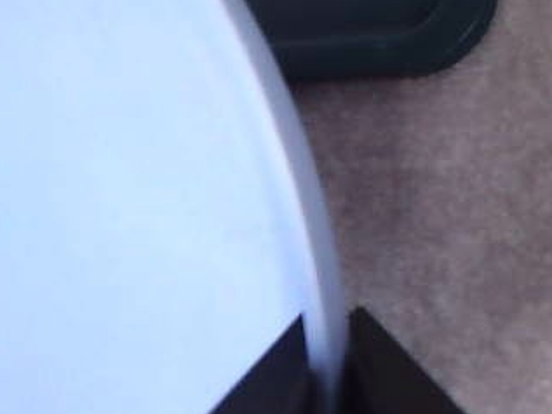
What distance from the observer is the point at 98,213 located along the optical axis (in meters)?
0.160

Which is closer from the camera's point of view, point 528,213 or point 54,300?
point 54,300

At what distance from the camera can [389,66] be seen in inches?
8.58

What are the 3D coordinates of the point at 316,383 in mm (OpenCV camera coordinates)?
(5, 22, 102)

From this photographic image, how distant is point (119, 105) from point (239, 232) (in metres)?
0.035

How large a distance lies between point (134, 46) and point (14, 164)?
5.4cm

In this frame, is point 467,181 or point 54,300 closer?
point 54,300

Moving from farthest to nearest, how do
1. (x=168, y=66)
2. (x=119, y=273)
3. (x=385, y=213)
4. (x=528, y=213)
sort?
(x=385, y=213) > (x=528, y=213) > (x=119, y=273) > (x=168, y=66)

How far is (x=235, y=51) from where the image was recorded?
0.304ft

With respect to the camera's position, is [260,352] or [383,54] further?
[383,54]

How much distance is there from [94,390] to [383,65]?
113 millimetres

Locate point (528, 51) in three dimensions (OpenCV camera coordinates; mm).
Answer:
(68, -42, 205)

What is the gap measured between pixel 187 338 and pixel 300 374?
0.053m

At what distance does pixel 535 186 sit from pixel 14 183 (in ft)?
0.417

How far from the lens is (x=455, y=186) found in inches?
8.38

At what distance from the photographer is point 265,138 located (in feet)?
0.310

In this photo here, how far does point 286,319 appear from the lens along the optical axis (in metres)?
0.127

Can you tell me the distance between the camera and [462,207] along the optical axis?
0.693ft

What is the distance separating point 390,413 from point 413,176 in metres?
0.136

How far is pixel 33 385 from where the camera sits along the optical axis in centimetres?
19.1

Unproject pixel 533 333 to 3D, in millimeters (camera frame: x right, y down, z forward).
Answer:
(66, 32, 200)

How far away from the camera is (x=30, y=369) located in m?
0.191

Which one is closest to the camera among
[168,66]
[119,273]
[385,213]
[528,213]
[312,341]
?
[312,341]
